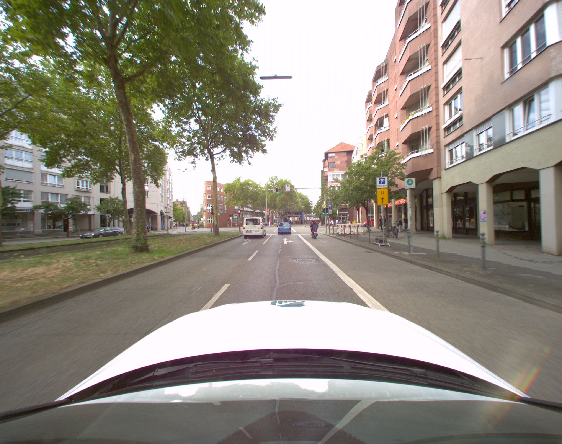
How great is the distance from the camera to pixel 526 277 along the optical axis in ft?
16.1

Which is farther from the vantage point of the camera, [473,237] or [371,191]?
[371,191]

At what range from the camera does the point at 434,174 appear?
48.8ft

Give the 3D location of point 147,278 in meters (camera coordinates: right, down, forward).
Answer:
(-3.89, 1.60, 5.94)

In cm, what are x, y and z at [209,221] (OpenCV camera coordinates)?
(-2839, 38, 7878)

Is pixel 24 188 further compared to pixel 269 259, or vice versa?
pixel 24 188

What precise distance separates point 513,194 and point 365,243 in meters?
10.2

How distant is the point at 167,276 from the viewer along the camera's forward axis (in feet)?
20.0

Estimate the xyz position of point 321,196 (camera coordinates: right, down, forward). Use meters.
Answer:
(10.17, -6.67, 58.09)

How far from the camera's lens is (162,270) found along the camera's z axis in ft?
22.4

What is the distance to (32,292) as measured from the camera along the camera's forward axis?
422cm

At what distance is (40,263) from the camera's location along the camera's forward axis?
7020 millimetres

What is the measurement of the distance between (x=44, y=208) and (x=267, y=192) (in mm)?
53443

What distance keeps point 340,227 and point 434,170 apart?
8.75 m

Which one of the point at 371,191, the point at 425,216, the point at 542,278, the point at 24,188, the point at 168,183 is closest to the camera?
the point at 542,278

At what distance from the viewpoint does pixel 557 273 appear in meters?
5.18

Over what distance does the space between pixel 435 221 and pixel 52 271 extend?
65.1 ft

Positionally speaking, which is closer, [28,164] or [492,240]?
[492,240]

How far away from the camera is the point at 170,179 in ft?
239

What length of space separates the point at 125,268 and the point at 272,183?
205ft

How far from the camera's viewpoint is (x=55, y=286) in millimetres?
4556

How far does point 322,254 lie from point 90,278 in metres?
7.92

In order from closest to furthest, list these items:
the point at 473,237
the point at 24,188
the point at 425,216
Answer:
1. the point at 473,237
2. the point at 425,216
3. the point at 24,188
